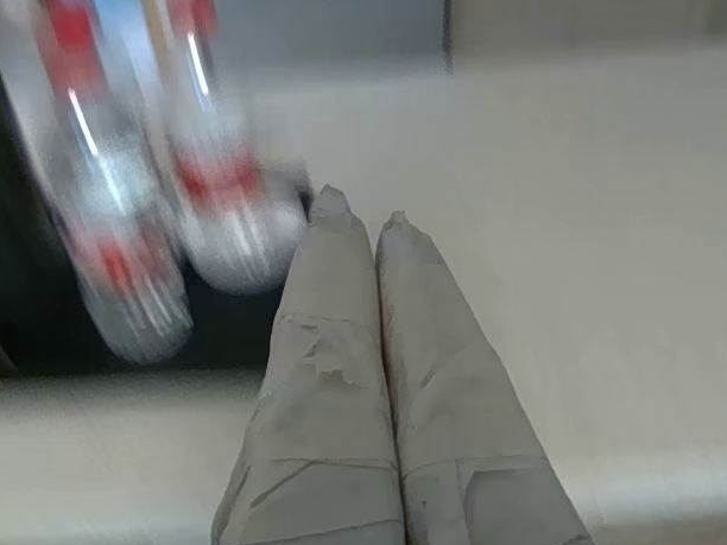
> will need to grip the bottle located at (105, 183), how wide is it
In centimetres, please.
It measures about 7.1 centimetres.
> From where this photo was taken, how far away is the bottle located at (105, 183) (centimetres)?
Roughly 49.1 centimetres.
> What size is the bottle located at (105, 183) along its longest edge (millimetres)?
It measures roughly 221 millimetres.
